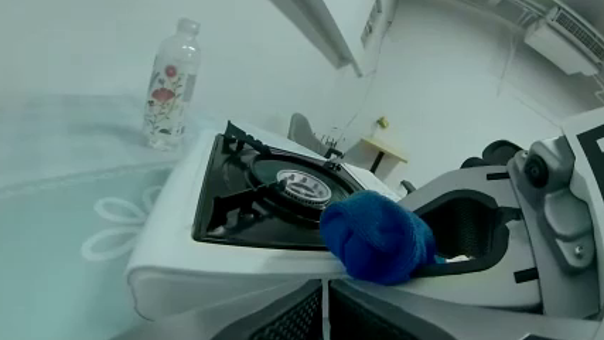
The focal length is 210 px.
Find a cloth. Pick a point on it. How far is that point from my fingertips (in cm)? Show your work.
Where the fingertips would meet: pixel (335, 275), depth: about 11.0 cm
Cloth: pixel (375, 234), depth: about 10.3 cm
Forward = object depth - fingertip depth = 10.3 - 11.0 = -0.7 cm
Right of the fingertips: about 2.0 cm
Down from the fingertips: about -2.5 cm
Straight-line distance = sqrt(forward^2 + right^2 + down^2) = sqrt((-0.7)^2 + 2.0^2 + (-2.5)^2) = 3.3 cm
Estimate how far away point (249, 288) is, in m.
0.109
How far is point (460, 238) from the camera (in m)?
0.133
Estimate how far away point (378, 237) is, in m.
0.104
